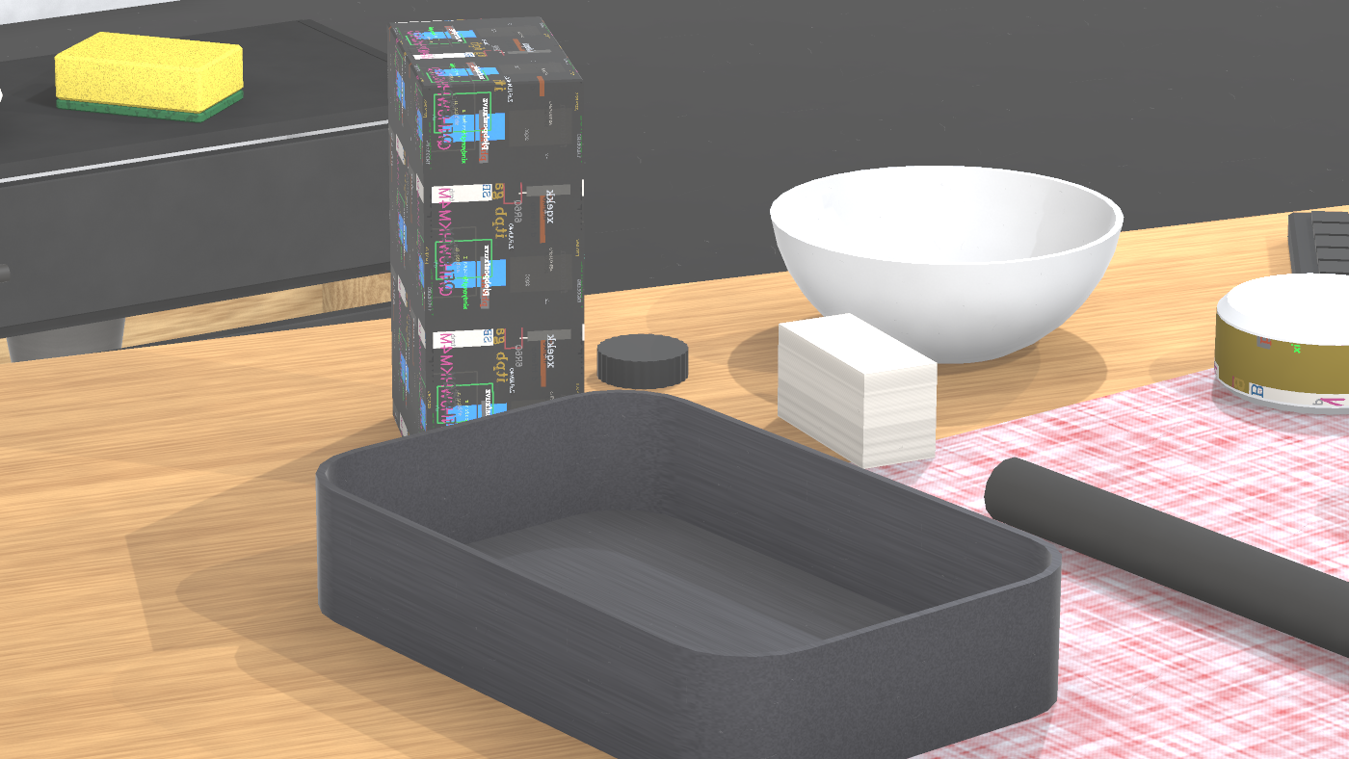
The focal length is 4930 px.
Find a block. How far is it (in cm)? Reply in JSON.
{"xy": [857, 390], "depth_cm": 188.4}
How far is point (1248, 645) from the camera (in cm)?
171.4
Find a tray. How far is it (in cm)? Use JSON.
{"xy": [693, 571], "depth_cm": 177.3}
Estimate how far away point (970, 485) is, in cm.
187.1
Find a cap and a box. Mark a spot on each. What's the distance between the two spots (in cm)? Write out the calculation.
Cap: at (643, 361), depth ≈ 197.8 cm
Box: at (484, 219), depth ≈ 182.7 cm
Difference across the image ≈ 7.8 cm
Depth difference = 197.8 - 182.7 = 15.1 cm
Straight-line distance = √(difference across the image² + depth difference²) = √(7.8² + 15.1²) = 17.0 cm
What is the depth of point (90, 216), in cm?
302.6
